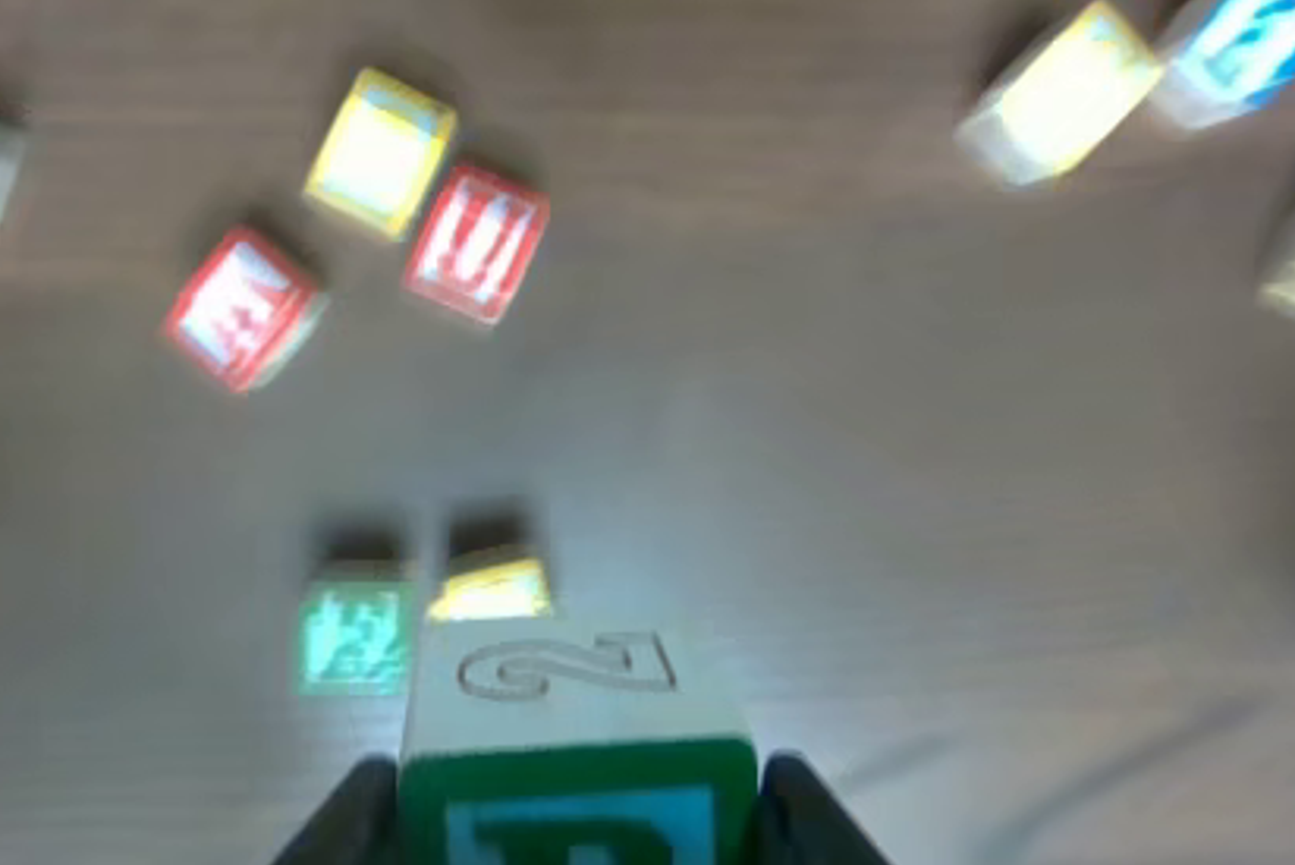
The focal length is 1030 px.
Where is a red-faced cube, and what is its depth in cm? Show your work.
Location: (482, 231)
Edge pixels: (451, 305), (505, 181)
Size in the image = sqrt((505 - 451)**2 + (305 - 181)**2) = 135 px
Actual size ~ 3.8 cm
Depth = focal length * actual size / size in the image = 1030 * 3.8 / 135 = 29.0 cm
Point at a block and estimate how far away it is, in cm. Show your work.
Location: (583, 765)
Edge pixels: (400, 820), (746, 820)
Size in the image = 746 - 400 = 346 px
Actual size ~ 2.7 cm
Depth = focal length * actual size / size in the image = 1030 * 2.7 / 346 = 8.0 cm
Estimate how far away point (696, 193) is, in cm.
32.2
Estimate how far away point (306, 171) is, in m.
0.317
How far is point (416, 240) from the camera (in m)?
0.319
